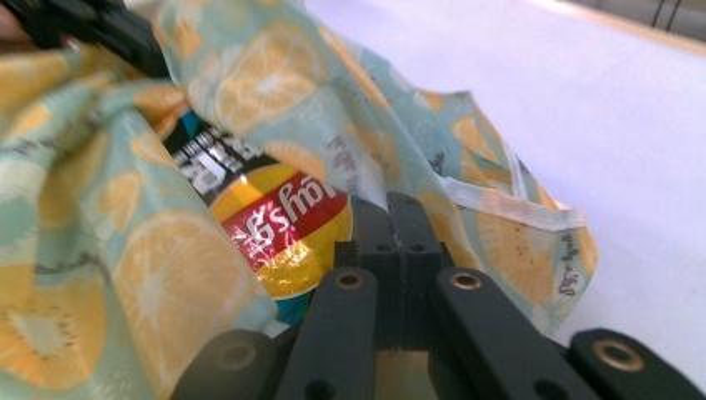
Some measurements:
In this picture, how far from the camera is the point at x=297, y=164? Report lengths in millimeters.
123
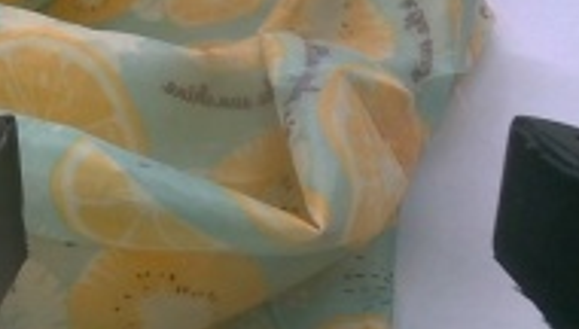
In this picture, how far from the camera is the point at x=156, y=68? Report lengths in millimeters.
141
